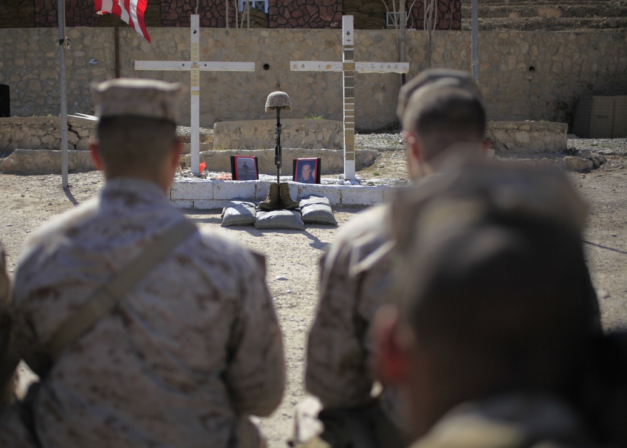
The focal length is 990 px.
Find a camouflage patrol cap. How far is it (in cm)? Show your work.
Location: (137, 98)
Edges: (93, 96), (177, 100)
Apparent size = √((177 − 93)² + (100 − 96)²) = 84 px
Physical size ≈ 20.5 cm
Depth = focal length × physical size / apparent size = 990 × 20.5 / 84 = 241.6 cm
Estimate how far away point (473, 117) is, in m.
2.44
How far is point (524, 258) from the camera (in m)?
1.45
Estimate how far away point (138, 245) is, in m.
2.27
